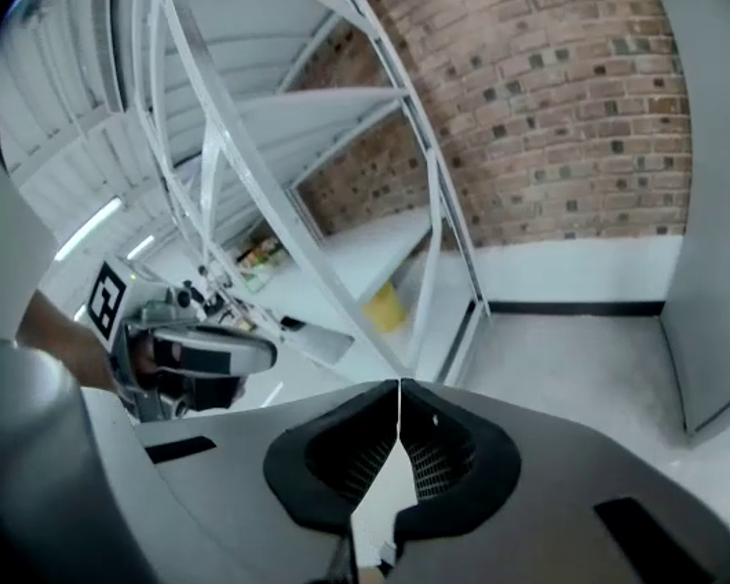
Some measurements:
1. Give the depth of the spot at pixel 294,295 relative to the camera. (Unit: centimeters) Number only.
72.5
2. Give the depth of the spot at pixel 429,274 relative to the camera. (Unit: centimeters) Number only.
55.2
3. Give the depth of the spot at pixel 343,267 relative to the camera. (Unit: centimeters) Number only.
67.0
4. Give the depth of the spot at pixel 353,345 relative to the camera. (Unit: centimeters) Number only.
103.5
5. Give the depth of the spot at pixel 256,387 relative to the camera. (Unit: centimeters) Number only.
153.0
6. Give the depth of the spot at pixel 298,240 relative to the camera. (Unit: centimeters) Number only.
31.3
